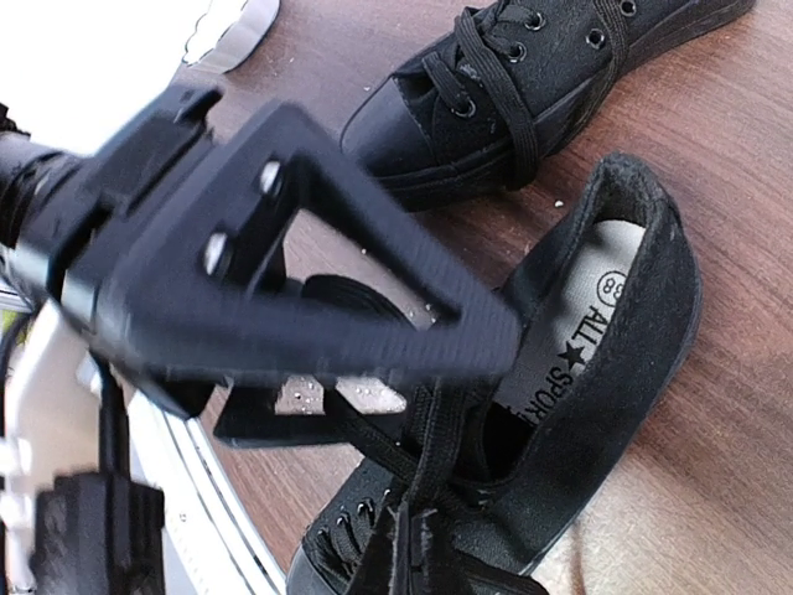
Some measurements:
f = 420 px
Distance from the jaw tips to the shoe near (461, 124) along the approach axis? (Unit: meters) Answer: 0.111 m
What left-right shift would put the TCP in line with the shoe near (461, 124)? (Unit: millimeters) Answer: right: 22 mm
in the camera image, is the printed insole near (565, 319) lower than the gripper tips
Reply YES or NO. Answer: NO
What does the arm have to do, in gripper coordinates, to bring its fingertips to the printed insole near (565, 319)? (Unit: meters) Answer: right: 0.047 m / up: 0.033 m / forward: 0.043 m
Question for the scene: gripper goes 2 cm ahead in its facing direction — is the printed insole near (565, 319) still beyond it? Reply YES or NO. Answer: YES
